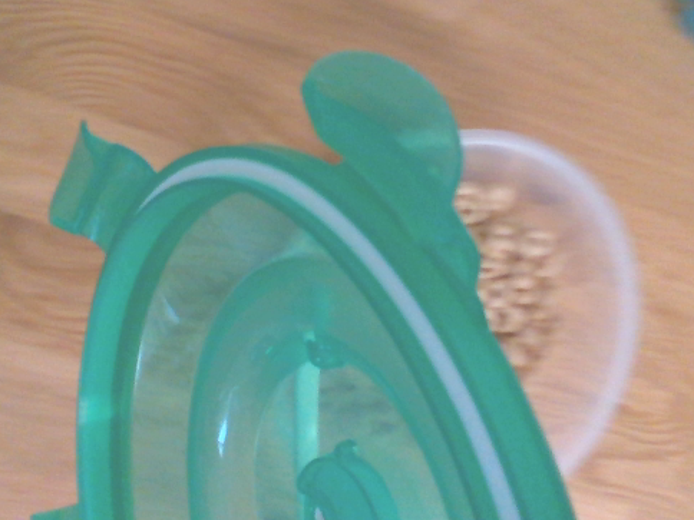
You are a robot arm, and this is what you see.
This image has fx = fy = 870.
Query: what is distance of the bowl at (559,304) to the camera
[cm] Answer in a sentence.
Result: The camera sees the bowl at (559,304) at a depth of 46 cm.
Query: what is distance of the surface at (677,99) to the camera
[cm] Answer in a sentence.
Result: In this image, the depth of the surface at (677,99) is roughly 50 cm.
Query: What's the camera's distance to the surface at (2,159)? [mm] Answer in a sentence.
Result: The camera is separated from the surface at (2,159) by 380 mm.
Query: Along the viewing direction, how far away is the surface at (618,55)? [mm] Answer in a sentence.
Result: In this image, the depth of the surface at (618,55) is roughly 489 mm.
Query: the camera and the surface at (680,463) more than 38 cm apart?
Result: yes
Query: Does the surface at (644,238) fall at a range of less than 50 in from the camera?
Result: yes
